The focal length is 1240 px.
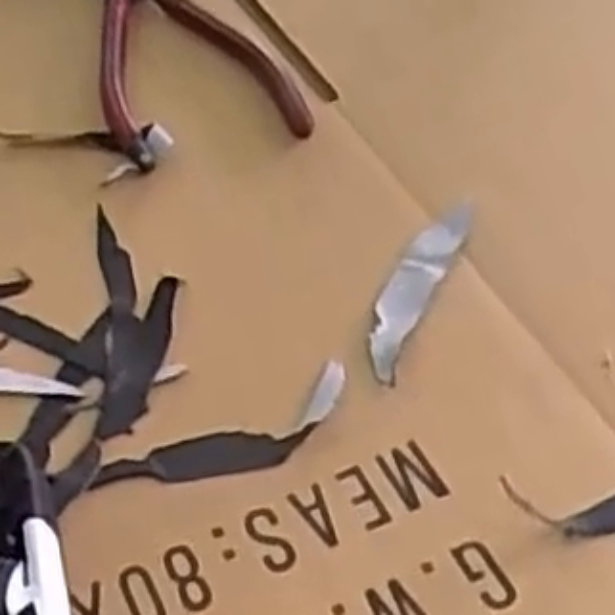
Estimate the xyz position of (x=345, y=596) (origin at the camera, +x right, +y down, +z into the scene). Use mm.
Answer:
(9, 73, 324)

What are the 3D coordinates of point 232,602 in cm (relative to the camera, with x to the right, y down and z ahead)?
(-1.9, 7.6, 32.5)

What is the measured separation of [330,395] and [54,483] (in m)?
0.082

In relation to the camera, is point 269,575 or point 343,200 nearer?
point 269,575

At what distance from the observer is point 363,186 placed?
1.384 ft

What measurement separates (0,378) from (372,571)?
0.128 metres

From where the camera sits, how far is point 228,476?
1.146 ft

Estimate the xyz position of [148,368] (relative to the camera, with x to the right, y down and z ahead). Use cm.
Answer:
(-4.8, 1.8, 37.5)

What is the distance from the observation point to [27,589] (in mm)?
299

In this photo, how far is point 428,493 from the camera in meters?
0.344

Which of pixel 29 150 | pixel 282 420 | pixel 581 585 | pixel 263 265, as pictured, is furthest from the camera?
pixel 29 150

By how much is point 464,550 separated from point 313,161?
0.157 meters

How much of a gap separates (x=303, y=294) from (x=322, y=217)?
3.3cm

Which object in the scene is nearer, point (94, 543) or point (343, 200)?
point (94, 543)

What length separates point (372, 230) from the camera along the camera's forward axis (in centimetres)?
40.7

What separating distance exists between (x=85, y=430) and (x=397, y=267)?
0.111m

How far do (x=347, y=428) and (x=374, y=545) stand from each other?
0.036 m

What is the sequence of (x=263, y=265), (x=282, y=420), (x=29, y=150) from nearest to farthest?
(x=282, y=420)
(x=263, y=265)
(x=29, y=150)

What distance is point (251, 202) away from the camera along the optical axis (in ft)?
1.392

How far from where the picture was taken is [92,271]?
403 mm

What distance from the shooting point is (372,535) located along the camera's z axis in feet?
1.103

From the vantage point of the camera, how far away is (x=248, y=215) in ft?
1.379

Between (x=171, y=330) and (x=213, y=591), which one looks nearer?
(x=213, y=591)
